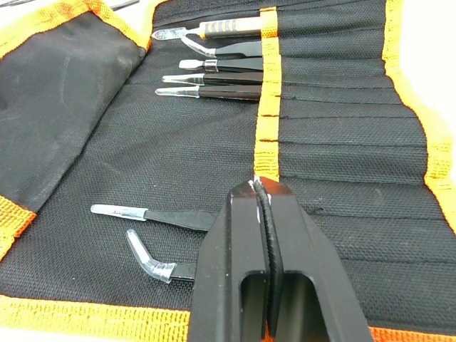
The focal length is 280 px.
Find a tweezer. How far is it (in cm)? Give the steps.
Location: (225, 78)
Endpoints: (162, 79), (262, 78)
Size in the image = sqrt((262 - 162)^2 + (79 - 78)^2) = 100 px
Physical size ≈ 5.9 cm
Distance = focal length * physical size / size in the image = 280 * 5.9 / 100 = 16.5 cm
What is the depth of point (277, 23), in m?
0.169
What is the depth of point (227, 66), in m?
0.166
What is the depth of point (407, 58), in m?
0.159
